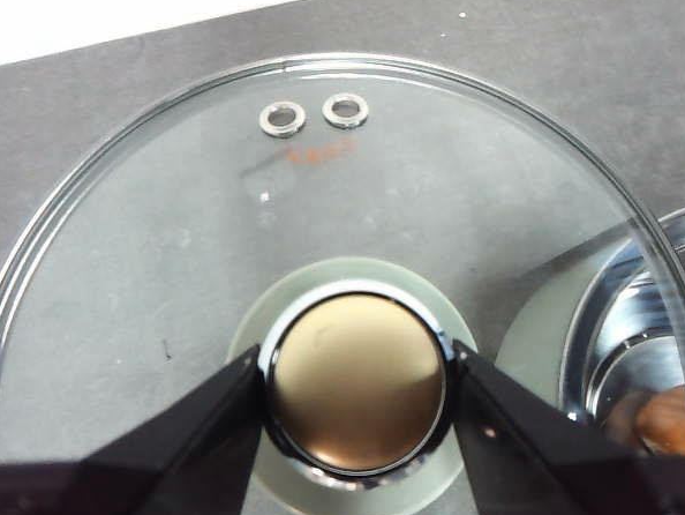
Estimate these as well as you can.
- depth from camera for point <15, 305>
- 16.4 centimeters
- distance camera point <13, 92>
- 47.3 centimeters
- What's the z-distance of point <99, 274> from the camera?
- 41.8 centimeters
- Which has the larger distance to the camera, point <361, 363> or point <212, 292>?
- Point <212, 292>
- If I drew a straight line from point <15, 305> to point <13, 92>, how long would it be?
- 39.7 centimeters
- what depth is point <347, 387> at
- 11.0 centimeters
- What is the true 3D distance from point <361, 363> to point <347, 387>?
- 0.6 centimeters
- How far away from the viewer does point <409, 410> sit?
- 10.9 centimeters
